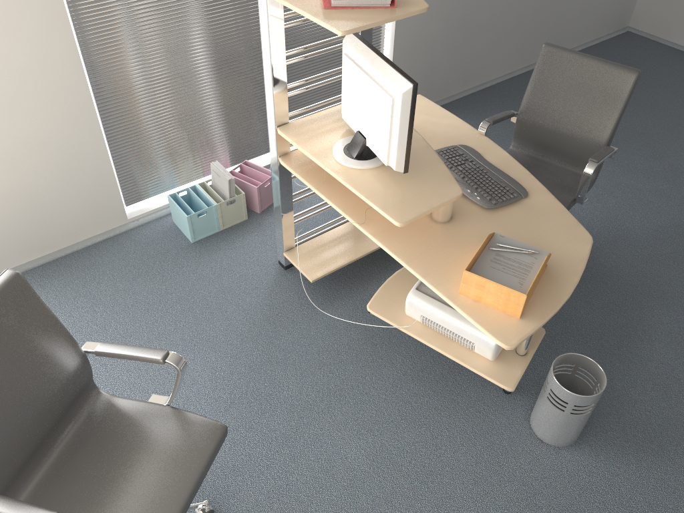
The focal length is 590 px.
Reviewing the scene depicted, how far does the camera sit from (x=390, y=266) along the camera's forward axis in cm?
328

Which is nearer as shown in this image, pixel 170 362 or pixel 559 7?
pixel 170 362

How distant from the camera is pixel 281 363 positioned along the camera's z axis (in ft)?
9.12

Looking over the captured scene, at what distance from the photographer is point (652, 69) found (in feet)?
16.9

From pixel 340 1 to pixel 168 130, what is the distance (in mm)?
1614

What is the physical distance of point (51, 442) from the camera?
189 centimetres

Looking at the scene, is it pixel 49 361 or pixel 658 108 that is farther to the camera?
pixel 658 108

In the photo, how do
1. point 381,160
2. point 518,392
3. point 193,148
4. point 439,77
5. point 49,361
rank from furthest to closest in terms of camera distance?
point 439,77, point 193,148, point 518,392, point 381,160, point 49,361

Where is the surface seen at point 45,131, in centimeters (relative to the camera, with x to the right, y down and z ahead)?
(-144, -61, 288)

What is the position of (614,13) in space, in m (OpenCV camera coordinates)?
(2.53, -2.26, 5.50)

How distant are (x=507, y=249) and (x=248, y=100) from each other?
6.79ft

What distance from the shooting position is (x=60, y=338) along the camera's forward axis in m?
1.84

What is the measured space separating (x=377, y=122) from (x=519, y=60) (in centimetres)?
323

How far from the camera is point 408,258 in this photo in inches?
88.6

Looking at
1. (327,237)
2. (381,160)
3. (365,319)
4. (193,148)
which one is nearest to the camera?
(381,160)

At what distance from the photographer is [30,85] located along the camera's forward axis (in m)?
2.73

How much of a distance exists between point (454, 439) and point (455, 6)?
3.04m

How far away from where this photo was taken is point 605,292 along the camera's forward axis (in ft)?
10.4

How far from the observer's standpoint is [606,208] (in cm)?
370

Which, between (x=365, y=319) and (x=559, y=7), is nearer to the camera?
(x=365, y=319)

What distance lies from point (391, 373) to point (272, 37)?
155cm

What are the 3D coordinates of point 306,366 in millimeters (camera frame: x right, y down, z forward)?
(-164, 514, 2770)

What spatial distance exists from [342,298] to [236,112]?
1361mm
